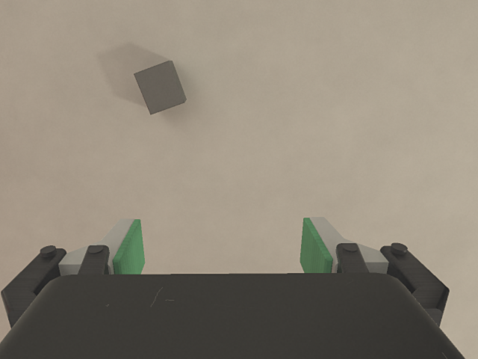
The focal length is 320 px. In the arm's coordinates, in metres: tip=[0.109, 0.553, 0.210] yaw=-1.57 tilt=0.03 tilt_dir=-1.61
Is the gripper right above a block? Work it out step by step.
Block: pixel (160, 87)
Going straight down, the gripper lands at: (215, 153)
Offset right in the image ≈ -0.036 m
Offset up in the image ≈ 0.053 m
Image right, in the arm's axes = (cos(yaw), sin(yaw)) = (cos(-1.57), sin(-1.57)) = (0.001, -1.000)
Image up, in the arm's axes = (-sin(yaw), cos(yaw)) = (1.000, 0.001)
Move = offset right * image right + offset up * image up = -0.036 * (0.001, -1.000) + 0.053 * (1.000, 0.001) = (0.053, 0.036) m
New position = tip + move = (0.109, 0.553) + (0.053, 0.036) = (0.162, 0.589) m
Length of the move = sqrt(0.053^2 + 0.036^2) = 0.064 m
Lined up (within 0.02 m)? 0.064 >= 0.02, so no
